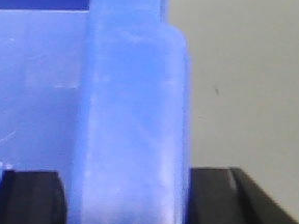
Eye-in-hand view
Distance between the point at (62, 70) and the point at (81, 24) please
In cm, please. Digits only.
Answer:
3.1
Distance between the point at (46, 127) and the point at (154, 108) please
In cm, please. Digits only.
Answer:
16.9
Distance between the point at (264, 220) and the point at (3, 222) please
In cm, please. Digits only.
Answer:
4.6
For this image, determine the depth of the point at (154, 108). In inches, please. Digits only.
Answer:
4.1
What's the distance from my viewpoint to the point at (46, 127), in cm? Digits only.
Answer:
26.4
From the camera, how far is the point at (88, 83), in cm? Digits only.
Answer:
10.8
